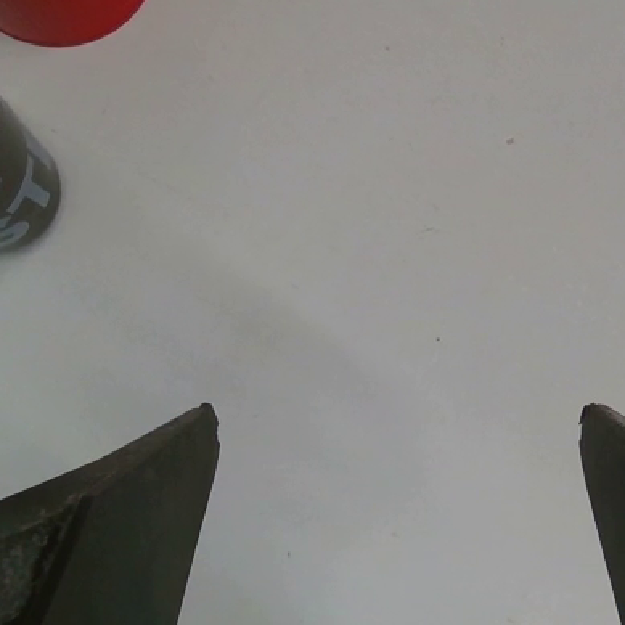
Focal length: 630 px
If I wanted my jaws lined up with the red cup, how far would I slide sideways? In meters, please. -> left: 0.172
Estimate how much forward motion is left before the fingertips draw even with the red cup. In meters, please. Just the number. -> 0.240
